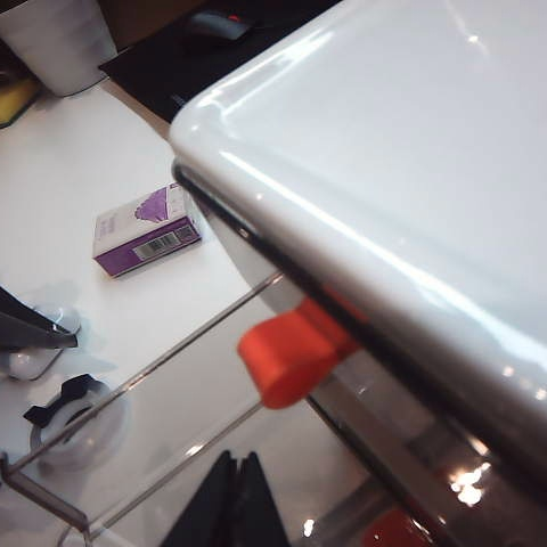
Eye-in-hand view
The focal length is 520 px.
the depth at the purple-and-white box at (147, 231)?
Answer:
36.7 cm.
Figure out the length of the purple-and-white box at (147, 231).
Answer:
7.5 cm.
